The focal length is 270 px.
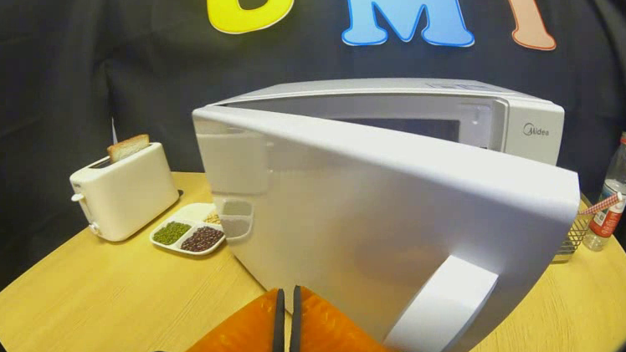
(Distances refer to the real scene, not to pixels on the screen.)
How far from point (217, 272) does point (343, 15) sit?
68.3cm

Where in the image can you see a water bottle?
(613, 186)

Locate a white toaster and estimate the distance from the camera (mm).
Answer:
[124, 193], 420 mm

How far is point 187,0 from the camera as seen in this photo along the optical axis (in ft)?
1.950

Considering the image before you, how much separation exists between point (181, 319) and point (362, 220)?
0.924 ft

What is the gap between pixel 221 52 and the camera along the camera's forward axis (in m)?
0.651

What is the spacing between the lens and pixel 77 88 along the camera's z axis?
60.5 centimetres

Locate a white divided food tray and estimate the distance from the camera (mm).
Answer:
(189, 229), 447 mm

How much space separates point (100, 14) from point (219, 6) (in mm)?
509

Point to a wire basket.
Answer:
[576, 232]

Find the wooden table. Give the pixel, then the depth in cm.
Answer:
(103, 305), 26.6 cm

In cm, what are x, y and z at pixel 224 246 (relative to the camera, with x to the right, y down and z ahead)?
(-13.7, 12.6, 40.2)

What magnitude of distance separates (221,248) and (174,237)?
105mm

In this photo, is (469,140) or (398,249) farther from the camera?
(469,140)

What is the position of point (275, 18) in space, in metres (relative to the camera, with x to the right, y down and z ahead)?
(-0.088, -0.469, 0.597)

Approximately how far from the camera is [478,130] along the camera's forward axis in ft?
0.688

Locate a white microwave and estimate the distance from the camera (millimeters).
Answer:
[504, 117], 191 millimeters

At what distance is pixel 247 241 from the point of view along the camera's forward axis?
0.893ft

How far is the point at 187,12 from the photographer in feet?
2.001

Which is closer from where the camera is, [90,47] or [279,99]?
[279,99]

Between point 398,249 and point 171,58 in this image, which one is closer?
point 398,249

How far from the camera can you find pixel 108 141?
0.765 m

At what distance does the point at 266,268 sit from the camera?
258mm
